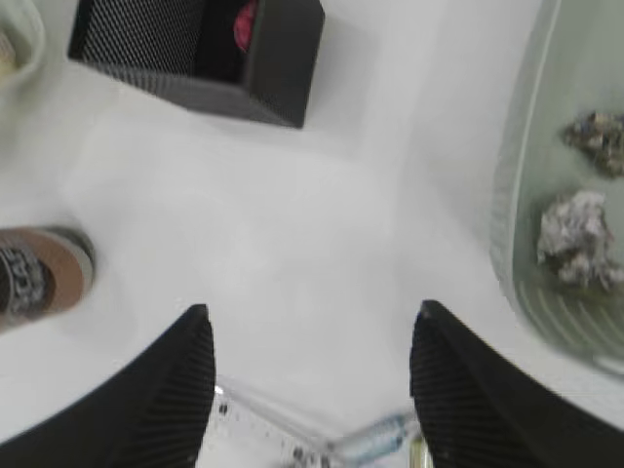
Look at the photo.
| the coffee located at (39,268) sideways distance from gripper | 139 mm to the left. |
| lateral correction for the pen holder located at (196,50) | Left. |
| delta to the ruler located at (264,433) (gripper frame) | 25 mm to the left / 160 mm down / 105 mm forward. |
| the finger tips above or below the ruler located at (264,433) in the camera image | Above. |
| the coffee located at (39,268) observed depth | 252 mm. |
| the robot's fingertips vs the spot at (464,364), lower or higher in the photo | Higher. |
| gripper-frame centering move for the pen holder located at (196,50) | 62 mm to the left / 45 mm up. |
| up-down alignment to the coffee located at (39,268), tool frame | 56 mm down. |
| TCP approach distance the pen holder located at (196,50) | 198 mm. |
